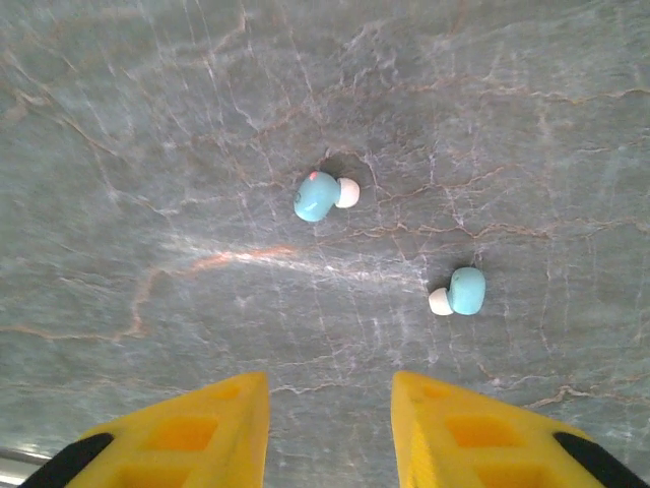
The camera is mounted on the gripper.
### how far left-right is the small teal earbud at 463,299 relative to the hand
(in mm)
right by 58 mm

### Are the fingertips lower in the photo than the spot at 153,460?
no

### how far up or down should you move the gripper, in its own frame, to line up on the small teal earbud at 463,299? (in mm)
down by 25 mm

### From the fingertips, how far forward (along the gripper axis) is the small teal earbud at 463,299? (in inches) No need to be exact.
3 in

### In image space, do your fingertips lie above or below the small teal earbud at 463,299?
below

